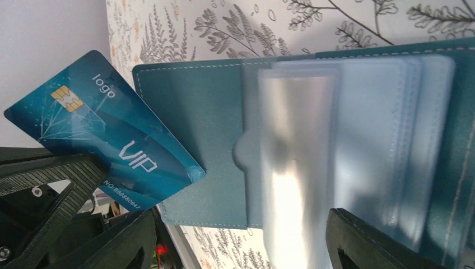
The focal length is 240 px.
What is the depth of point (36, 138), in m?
0.11
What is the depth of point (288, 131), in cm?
10.0
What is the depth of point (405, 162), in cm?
7.7
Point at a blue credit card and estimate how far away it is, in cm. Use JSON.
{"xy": [84, 114], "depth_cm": 11.1}
